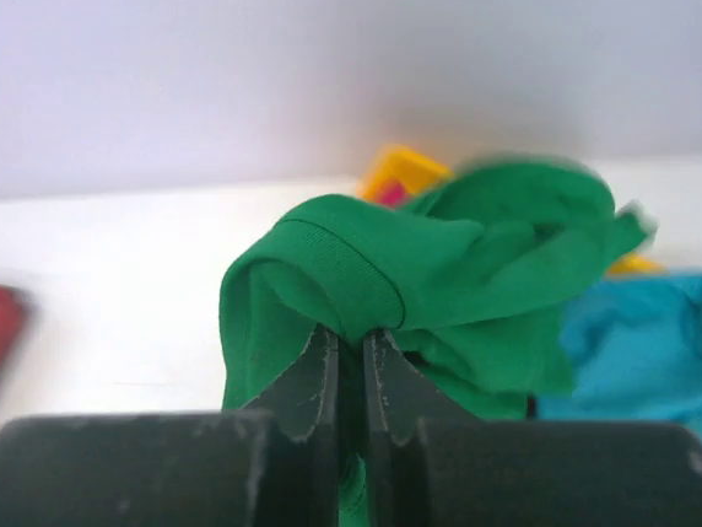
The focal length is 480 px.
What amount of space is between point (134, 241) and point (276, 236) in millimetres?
563

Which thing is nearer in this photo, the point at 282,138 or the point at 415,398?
the point at 415,398

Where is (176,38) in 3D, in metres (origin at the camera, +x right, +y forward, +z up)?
(-0.151, 0.415, 0.194)

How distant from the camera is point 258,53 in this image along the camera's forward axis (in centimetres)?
42.8

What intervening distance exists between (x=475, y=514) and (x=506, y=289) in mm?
133

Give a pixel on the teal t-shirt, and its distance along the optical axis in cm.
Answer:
(649, 335), 42.1 cm

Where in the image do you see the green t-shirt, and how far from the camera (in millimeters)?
(454, 274), 151 millimeters

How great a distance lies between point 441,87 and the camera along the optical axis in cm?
45.9

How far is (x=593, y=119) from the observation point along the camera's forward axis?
491 mm

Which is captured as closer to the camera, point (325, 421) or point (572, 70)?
point (325, 421)

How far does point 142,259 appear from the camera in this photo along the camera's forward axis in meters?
0.618

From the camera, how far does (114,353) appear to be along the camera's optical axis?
0.577m

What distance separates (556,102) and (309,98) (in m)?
0.245

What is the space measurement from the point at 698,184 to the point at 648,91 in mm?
154

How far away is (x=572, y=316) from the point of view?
41.5cm

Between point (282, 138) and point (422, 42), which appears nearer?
point (422, 42)

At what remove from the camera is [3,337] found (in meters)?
0.576

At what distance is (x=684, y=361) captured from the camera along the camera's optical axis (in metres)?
0.406

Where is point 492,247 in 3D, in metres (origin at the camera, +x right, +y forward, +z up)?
(0.049, 0.166, 0.006)
